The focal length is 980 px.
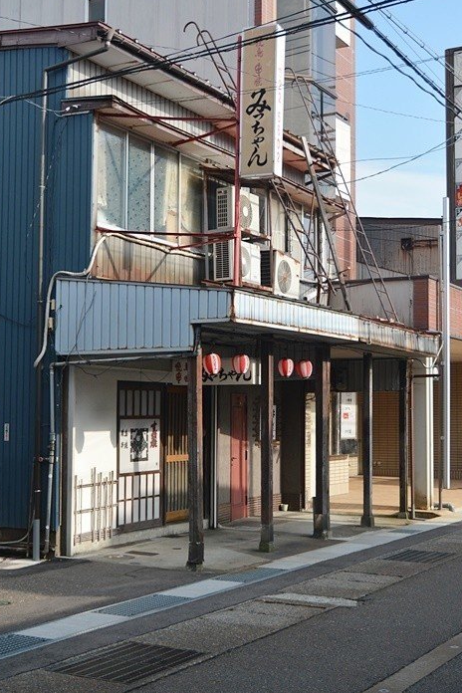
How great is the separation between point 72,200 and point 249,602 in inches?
263

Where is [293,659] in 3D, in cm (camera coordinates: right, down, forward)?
(55, 277, 870)

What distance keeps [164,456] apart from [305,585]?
497 centimetres

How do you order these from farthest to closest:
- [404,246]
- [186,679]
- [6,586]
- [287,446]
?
[404,246]
[287,446]
[6,586]
[186,679]

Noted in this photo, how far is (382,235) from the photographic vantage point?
3516 centimetres

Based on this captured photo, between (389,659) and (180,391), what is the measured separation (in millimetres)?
9367

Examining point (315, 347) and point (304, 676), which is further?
point (315, 347)

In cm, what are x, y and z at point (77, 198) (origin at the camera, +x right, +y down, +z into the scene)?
(-230, -221, 1470)

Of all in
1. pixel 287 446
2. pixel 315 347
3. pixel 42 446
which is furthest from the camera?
pixel 287 446

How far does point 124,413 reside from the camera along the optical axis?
51.9 feet

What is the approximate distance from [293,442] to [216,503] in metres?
3.93

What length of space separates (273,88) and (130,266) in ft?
11.5

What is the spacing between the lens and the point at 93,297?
13921 millimetres

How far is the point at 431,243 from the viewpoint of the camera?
3379 cm

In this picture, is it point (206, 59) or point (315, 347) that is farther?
point (206, 59)

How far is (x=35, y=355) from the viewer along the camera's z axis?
583 inches

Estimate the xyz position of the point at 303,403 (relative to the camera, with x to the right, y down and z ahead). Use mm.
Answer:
(1584, 1254, 21494)

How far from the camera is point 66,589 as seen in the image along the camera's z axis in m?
12.1

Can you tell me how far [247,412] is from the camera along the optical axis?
19633 millimetres

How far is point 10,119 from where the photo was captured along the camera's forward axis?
50.6 ft

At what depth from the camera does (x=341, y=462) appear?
85.7 feet

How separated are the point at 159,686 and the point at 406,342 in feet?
40.4

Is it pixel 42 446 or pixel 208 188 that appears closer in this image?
pixel 42 446
